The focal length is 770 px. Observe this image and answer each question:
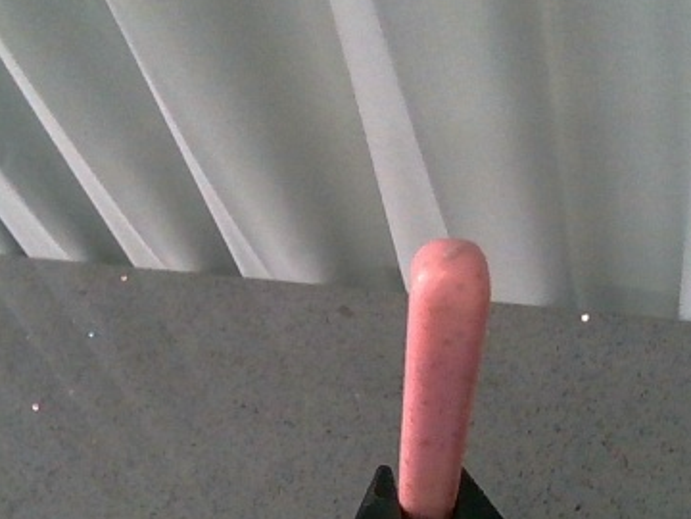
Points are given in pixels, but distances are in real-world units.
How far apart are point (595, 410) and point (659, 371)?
0.045m

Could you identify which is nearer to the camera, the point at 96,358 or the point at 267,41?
the point at 267,41

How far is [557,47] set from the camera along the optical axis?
0.446 meters

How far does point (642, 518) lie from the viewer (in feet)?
1.234

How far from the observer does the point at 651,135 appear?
43.2 cm

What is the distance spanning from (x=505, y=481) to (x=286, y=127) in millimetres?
281

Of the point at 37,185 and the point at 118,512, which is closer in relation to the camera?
the point at 118,512

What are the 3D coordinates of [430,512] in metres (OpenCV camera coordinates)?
(0.010, 0.029, 0.085)

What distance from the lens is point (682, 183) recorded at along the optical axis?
16.51 inches

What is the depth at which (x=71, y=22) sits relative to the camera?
0.519 metres

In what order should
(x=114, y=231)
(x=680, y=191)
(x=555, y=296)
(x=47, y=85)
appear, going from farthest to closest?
(x=114, y=231), (x=47, y=85), (x=555, y=296), (x=680, y=191)

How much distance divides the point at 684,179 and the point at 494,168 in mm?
105

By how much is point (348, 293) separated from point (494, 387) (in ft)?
0.523

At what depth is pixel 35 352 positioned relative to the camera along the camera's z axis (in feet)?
2.164

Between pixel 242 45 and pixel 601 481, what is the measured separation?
0.337m

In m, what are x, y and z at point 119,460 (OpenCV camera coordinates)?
(-0.158, 0.141, 0.523)

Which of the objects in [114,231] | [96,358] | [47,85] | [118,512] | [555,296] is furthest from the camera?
[114,231]

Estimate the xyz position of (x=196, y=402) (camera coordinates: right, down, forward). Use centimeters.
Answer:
(-10.8, 10.4, 54.6)

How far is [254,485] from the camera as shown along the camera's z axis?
1.541 feet

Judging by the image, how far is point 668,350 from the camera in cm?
45.5

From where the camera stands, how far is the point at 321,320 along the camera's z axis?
0.577m

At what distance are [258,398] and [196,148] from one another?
0.591 ft

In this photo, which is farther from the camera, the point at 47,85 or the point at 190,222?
the point at 190,222
